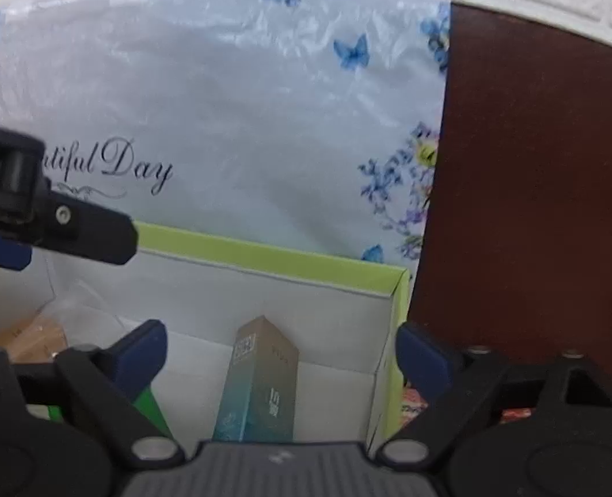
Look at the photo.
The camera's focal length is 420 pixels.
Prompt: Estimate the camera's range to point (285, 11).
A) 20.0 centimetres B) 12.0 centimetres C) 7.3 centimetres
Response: A)

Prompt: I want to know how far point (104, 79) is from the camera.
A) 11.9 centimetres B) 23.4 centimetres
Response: B)

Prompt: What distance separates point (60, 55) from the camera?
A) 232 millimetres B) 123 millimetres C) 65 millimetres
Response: A)

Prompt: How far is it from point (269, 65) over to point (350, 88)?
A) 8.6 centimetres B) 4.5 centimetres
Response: B)

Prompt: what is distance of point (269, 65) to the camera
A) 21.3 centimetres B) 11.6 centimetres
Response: A)

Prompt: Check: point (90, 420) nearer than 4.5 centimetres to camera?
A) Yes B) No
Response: B)

